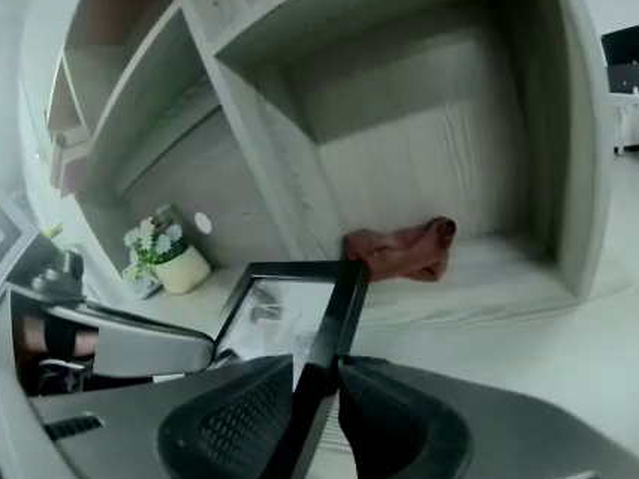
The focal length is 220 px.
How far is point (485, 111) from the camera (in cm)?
18.8
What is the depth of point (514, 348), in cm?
12.5
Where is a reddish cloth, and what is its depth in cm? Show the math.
Pixel: (415, 252)
Endpoints: (344, 249), (448, 249)
Span in pixels = 448 - 344 = 104 px
True span ~ 12.3 cm
Depth = focal length * true span / span in pixels = 220 * 12.3 / 104 = 26.0 cm
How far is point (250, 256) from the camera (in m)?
0.450
